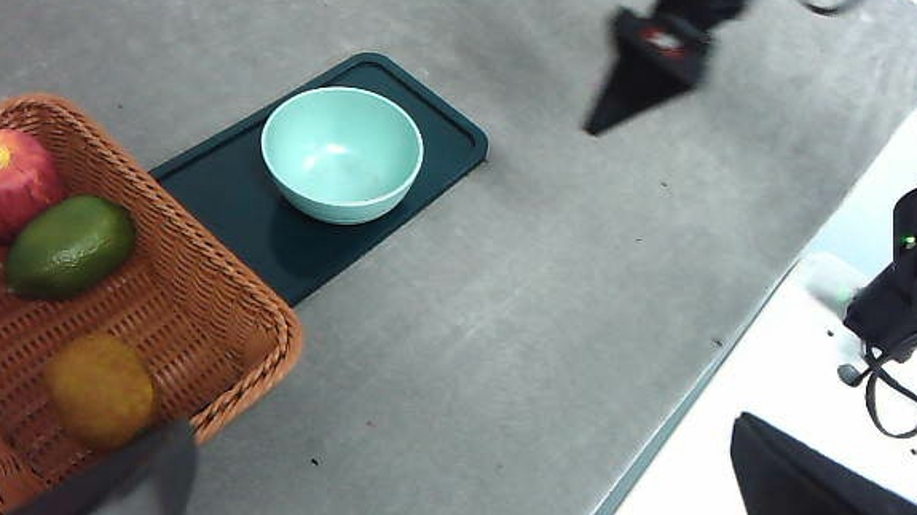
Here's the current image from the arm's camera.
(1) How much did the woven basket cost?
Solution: I can't tell its price from the photo.
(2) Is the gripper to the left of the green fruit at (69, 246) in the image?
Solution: no
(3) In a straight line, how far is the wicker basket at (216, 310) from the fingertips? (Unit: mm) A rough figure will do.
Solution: approx. 396 mm
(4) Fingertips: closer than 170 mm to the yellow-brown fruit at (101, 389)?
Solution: no
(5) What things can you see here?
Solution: A bowl, a dark tray, a woven basket, fruit, a grey surface and black robot parts
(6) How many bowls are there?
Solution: One bowl
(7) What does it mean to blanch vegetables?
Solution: Boil them briefly, then cool them in ice water
